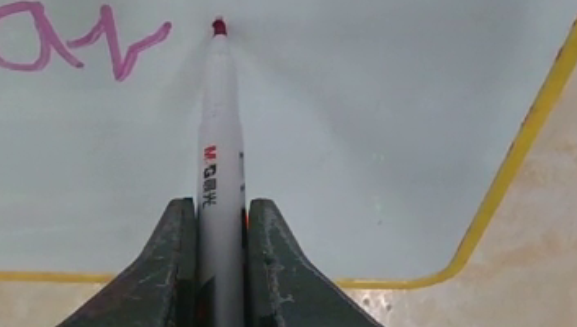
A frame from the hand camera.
Check whether the distance from the camera to point 350,221 is below 0.4 metres.
(A) No
(B) Yes
=> B
Range to point 486,282?
(A) 0.66 metres
(B) 0.31 metres
(C) 1.38 metres
(D) 2.91 metres
=> B
the depth at point 277,126?
(A) 2.24 metres
(B) 1.02 metres
(C) 0.21 metres
(D) 0.46 metres
=> C
In three-dimensional space, how far apart are point 128,195 and point 350,221?
(A) 0.17 metres
(B) 0.08 metres
=> B
Give an estimate of the distance between point 330,215 and point 169,159.
(A) 0.06 metres
(B) 0.03 metres
(C) 0.01 metres
=> A
